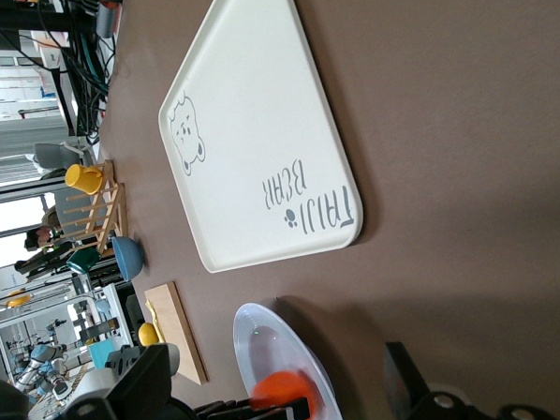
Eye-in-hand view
Tell me if the plate located at column 257, row 341 is on the left or right side of the fingertips as seen in the image.
Answer:
left
For the plate located at column 257, row 341 to reach the location of the orange located at column 281, row 391, what distances along the camera's left/right, up/down and forward/back are needed?
Answer:
right by 3.4 centimeters, then down by 2.7 centimeters, then back by 7.5 centimeters
